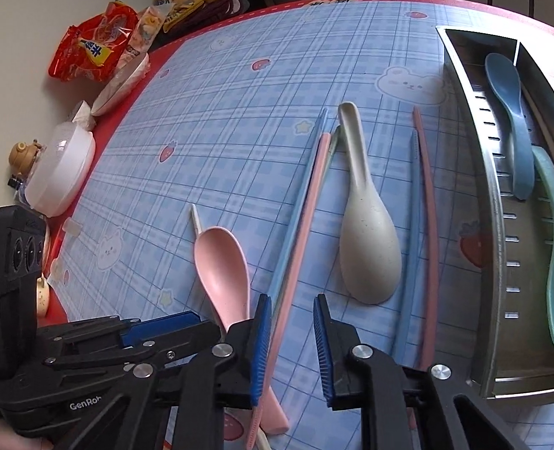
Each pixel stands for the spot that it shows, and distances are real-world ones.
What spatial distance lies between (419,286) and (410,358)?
43mm

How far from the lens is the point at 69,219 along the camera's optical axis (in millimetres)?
325

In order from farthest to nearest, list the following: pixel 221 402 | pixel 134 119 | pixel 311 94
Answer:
pixel 134 119 > pixel 311 94 > pixel 221 402

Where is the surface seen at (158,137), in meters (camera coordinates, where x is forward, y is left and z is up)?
(0.321, 0.164, 0.121)

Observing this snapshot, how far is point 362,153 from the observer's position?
0.581 ft

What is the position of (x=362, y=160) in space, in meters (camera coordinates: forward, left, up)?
(0.175, -0.060, 0.046)

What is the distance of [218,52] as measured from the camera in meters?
0.36

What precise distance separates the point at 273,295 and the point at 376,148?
0.427ft

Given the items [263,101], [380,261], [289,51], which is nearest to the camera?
[380,261]

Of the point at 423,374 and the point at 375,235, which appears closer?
the point at 423,374

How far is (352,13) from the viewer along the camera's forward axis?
0.896 ft

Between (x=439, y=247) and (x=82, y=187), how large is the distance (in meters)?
0.56

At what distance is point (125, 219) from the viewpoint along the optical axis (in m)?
0.28

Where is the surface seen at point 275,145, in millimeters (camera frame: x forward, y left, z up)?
(221, 1, 70)

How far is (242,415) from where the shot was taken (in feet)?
0.48

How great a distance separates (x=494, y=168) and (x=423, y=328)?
0.322ft

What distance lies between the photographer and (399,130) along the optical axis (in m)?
0.18

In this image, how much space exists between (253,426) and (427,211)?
0.17 m

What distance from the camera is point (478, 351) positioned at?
0.10 m

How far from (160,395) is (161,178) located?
0.26 meters

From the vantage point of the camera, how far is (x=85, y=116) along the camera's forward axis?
48.0 cm

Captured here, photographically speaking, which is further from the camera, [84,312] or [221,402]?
[84,312]

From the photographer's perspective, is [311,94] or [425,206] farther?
[311,94]
